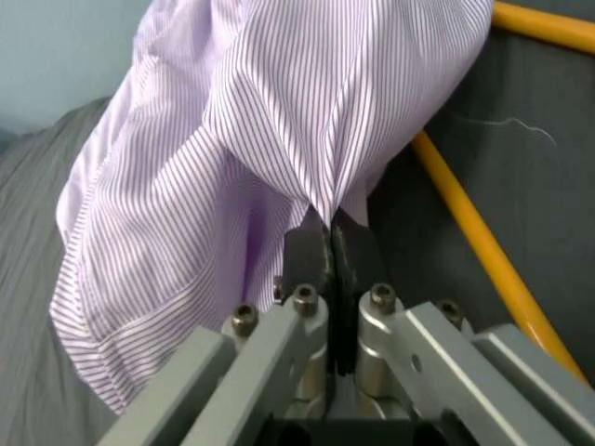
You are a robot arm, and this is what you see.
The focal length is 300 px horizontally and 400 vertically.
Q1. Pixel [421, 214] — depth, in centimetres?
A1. Seen from the camera, pixel [421, 214] lies at a depth of 18.4 cm.

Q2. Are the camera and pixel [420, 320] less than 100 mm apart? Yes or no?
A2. yes

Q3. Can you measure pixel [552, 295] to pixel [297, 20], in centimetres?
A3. The estimated distance from pixel [297, 20] to pixel [552, 295] is 14.8 cm.

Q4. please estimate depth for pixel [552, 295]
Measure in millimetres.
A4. Pixel [552, 295] appears at a camera distance of 137 mm.

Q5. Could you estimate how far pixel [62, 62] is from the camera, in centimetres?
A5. Pixel [62, 62] appears at a camera distance of 68.6 cm.

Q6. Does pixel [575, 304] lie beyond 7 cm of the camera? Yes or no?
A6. yes

